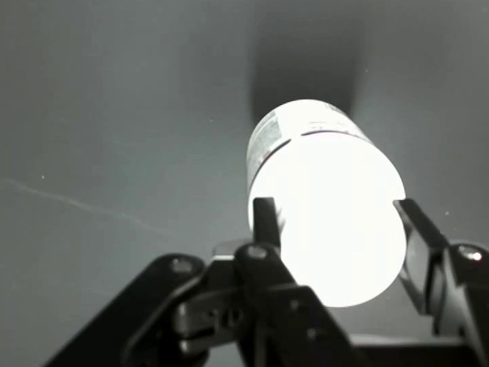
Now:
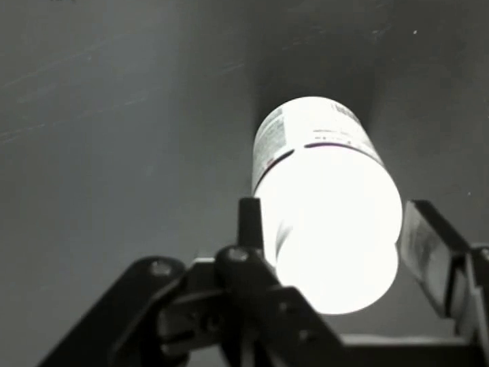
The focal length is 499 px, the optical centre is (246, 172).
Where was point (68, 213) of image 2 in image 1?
out of view
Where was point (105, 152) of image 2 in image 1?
out of view
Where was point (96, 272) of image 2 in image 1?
out of view
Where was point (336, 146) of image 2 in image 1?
moved
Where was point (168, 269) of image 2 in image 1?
on the gripper
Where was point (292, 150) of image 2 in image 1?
moved
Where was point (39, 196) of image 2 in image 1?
out of view
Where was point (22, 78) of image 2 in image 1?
out of view
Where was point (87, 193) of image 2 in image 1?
out of view
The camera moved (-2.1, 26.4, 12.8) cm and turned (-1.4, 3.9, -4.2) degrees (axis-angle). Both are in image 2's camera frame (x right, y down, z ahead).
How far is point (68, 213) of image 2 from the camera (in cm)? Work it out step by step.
Same point in image 1: out of view, so can't triangulate
Estimated depth ≈ 27.0 cm
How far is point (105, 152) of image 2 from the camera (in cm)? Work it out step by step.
Same point in image 1: out of view, so can't triangulate
Estimated depth ≈ 25.7 cm
